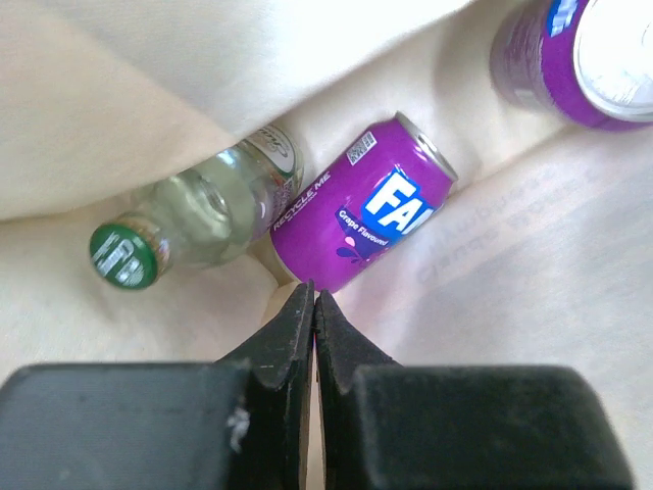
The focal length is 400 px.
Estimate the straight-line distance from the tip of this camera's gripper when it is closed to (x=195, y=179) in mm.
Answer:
69

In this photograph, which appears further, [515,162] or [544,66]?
[515,162]

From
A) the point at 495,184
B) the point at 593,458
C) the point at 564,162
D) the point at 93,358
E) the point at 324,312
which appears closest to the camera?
the point at 593,458

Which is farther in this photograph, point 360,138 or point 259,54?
point 360,138

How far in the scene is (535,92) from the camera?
170 millimetres

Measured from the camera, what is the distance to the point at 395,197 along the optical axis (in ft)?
0.719

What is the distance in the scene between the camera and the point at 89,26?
9.8 cm

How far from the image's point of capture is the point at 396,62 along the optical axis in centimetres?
24.6

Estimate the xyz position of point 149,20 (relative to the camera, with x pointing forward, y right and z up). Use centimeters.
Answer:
(10.6, -4.6, 6.1)

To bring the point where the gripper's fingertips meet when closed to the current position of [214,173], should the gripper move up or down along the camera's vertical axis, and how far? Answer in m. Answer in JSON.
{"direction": "up", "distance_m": 0.051}

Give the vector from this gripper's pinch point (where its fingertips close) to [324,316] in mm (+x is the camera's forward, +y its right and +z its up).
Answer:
(-37, 3, -1)

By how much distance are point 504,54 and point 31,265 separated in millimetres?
228

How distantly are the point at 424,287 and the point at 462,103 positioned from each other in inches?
4.60

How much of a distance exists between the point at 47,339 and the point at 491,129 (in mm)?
251

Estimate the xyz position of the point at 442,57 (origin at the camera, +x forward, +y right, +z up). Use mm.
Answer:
(237, 74, 113)

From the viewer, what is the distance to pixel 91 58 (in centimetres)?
10.4

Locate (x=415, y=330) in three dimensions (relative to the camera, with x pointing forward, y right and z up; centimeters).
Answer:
(19.7, 4.8, -4.1)

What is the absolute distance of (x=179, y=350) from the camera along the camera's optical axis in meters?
0.181

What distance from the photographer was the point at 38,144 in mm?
112

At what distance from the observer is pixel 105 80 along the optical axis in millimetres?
110

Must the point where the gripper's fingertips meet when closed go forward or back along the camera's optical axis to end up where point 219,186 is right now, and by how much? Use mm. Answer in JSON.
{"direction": "forward", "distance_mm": 23}

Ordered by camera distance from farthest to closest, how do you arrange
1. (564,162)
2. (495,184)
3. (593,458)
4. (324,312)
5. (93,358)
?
(495,184)
(564,162)
(93,358)
(324,312)
(593,458)

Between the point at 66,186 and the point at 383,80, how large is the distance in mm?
194

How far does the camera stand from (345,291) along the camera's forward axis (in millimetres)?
266

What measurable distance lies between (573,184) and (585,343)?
99 millimetres

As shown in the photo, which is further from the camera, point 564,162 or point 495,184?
point 495,184

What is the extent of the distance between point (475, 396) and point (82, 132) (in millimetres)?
128
